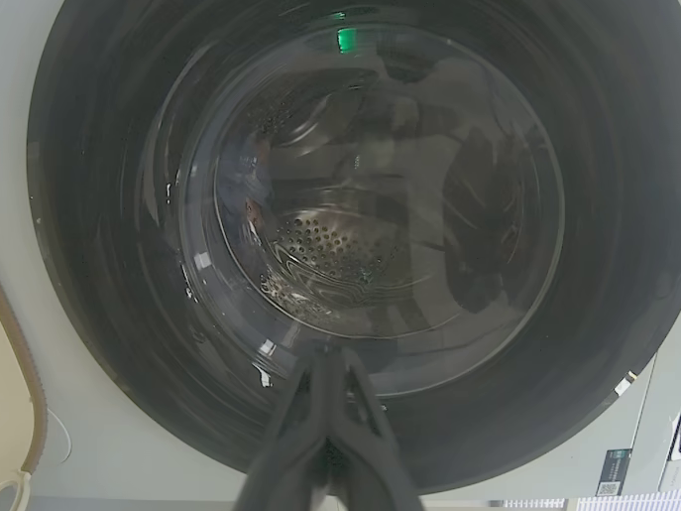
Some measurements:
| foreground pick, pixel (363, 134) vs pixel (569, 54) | pixel (569, 54) |
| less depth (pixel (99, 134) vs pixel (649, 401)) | pixel (99, 134) |
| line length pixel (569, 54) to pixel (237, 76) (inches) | 8.5 |
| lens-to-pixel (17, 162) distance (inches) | 15.0 |
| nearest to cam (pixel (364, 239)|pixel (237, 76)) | pixel (237, 76) |
